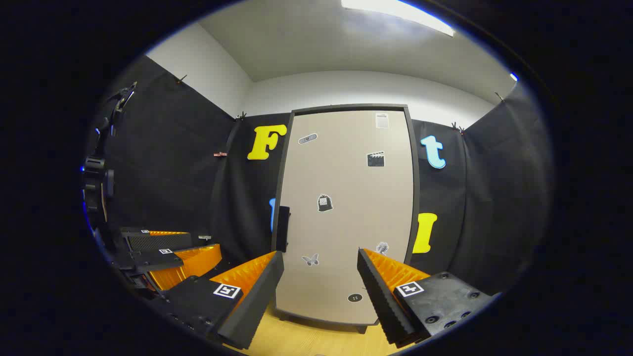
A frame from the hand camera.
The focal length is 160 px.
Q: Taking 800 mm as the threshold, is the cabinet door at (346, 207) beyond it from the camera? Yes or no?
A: No.
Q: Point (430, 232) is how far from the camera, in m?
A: 0.710
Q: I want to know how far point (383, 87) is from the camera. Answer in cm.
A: 156.4
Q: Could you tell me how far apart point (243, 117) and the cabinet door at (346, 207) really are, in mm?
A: 1359
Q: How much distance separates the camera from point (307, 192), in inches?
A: 16.9
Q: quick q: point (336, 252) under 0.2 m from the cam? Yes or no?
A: No.
